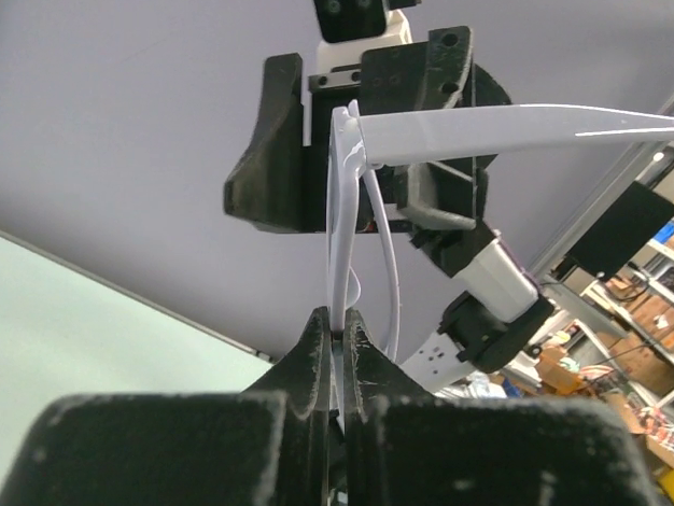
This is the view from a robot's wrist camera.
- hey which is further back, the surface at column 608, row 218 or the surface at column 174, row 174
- The surface at column 608, row 218, I'd say.
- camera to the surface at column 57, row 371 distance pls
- It's roughly 588 mm from the lens.
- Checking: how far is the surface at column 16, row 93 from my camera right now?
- The surface at column 16, row 93 sits about 698 mm away.
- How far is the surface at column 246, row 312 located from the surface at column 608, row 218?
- 801 mm
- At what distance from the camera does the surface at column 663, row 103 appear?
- It's 697 mm away.
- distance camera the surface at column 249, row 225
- I'd say 799 mm.
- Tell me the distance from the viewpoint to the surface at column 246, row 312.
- 878 mm from the camera.
